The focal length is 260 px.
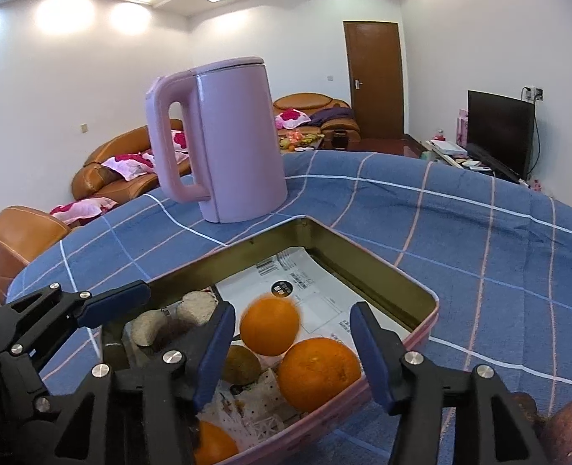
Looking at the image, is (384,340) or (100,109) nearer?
(384,340)

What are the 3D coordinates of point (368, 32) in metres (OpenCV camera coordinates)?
(1.260, -3.158, 2.969)

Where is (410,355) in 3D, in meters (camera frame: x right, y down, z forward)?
(0.041, 0.040, 0.071)

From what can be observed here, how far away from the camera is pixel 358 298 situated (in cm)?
19.8

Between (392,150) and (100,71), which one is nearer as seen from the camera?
(100,71)

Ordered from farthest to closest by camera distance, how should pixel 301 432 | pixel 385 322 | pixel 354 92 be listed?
1. pixel 354 92
2. pixel 385 322
3. pixel 301 432

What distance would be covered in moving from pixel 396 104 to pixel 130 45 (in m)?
4.08

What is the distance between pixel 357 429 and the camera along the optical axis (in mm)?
113

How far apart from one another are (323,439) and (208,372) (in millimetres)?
94

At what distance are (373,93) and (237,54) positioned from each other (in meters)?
2.33

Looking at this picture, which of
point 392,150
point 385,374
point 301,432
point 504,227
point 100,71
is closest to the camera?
point 385,374

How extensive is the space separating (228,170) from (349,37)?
4.19 meters

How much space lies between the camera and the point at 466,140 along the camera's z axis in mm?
1543

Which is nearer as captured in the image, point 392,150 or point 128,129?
point 128,129

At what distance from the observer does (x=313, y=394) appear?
11.0 centimetres

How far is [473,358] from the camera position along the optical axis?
131 mm

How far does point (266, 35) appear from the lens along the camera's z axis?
10.683 ft

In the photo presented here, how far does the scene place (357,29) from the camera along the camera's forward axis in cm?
298.0

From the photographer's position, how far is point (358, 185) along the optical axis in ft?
1.08

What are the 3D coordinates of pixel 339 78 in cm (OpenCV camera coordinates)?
(82.9, -242.5, 347.2)

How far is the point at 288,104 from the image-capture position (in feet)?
11.32

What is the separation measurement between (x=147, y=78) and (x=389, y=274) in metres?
3.93

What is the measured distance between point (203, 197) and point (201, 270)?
0.15m
